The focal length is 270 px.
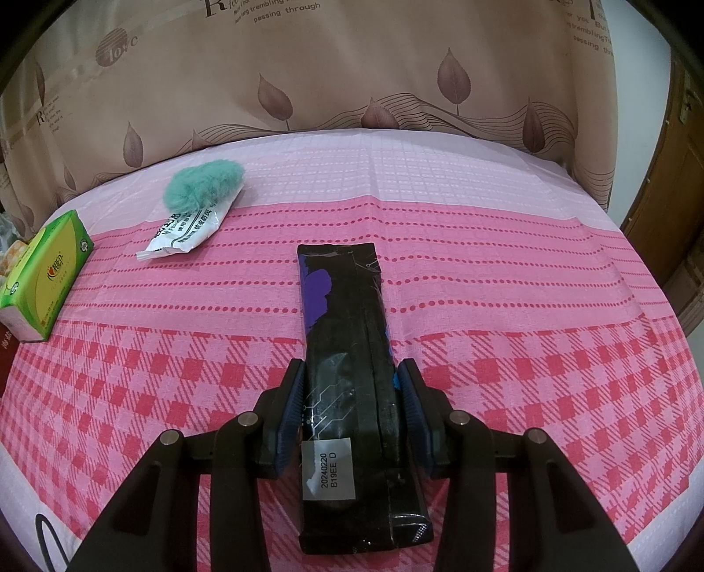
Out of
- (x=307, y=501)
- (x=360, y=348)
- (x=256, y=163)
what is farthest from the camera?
(x=256, y=163)

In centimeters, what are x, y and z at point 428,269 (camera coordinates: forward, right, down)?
(16.6, 4.5, -1.9)

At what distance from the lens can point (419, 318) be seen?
143 millimetres

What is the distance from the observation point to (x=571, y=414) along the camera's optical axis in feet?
0.336

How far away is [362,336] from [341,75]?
360mm

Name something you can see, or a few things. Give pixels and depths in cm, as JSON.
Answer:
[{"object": "teal fluffy puff", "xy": [202, 182], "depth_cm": 17.5}, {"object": "checked tablecloth", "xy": [528, 352], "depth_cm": 12.9}, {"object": "white sachet", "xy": [189, 233], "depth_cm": 16.8}, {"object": "black packet", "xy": [347, 352], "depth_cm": 11.2}]

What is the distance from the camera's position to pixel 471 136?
1.133 ft

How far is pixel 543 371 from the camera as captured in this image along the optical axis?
121mm

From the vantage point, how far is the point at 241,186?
207 millimetres

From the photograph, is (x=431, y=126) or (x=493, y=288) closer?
(x=493, y=288)

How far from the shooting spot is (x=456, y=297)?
152mm

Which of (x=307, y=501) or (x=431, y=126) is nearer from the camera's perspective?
(x=307, y=501)

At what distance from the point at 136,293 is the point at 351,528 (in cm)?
20.6

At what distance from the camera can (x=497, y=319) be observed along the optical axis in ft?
0.469

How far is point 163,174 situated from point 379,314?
399 mm

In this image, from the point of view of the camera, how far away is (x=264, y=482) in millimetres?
92

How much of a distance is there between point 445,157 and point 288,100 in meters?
0.234

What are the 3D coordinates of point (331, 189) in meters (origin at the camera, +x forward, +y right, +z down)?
(0.231, -0.022, -0.098)
